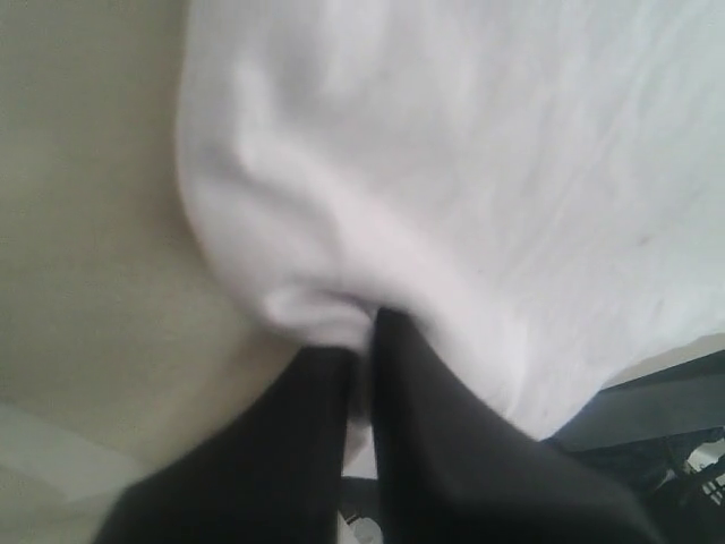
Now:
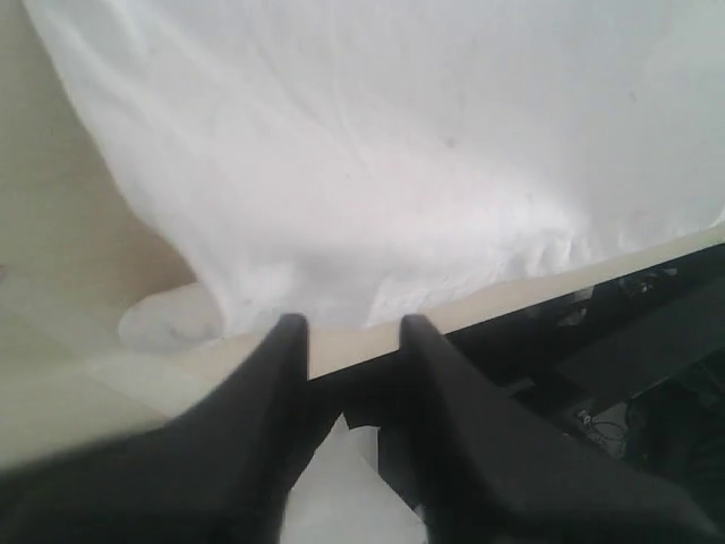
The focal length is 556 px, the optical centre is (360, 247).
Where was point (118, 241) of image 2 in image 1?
[195, 342]
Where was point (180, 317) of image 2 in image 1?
hidden
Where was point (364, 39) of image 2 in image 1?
[661, 94]
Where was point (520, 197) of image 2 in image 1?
[664, 306]
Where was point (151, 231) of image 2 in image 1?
[251, 330]
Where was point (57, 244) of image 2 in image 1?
[92, 343]
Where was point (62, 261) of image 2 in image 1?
[92, 367]
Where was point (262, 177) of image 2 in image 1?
[434, 265]
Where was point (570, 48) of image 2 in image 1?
out of view
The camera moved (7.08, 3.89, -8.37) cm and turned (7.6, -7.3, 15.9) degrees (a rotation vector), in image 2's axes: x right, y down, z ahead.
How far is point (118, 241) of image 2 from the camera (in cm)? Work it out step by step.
Same point in image 1: (195, 342)
Lens distortion: small
Without the rotation = (195, 342) rotated by (-7.6, 7.3, -15.9) degrees = (307, 449)
Parallax in y = 449 - 241 = 208 px
Pixels from centre = 449 - 247 = 202 px
Depth = (focal length * move down - pixels from centre * move ahead) / parallax = (556 * 3.89 - 202 * (-8.37)) / 208 = (2162.84 - (-1690.74)) / 208 = 3853.58 / 208 = 18.5 cm
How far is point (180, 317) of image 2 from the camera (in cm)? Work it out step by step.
Same point in image 1: hidden, so can't triangulate
Depth: about 20.8 cm
